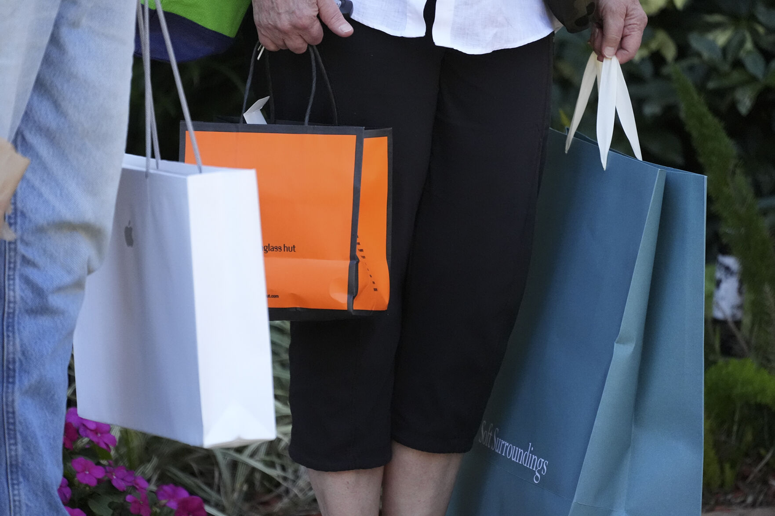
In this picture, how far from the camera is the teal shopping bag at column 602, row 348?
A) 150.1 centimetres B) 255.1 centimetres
A)
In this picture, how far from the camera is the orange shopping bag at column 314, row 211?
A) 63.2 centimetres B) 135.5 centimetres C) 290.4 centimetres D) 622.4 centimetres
B)
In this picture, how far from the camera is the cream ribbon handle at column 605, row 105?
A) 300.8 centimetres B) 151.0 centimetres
B)
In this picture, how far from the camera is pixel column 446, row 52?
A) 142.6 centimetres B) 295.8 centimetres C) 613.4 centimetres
A)
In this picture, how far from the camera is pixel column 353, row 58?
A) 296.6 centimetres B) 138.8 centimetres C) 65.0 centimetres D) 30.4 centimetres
B)
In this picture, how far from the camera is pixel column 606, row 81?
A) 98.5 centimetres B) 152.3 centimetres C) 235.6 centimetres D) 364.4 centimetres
B)
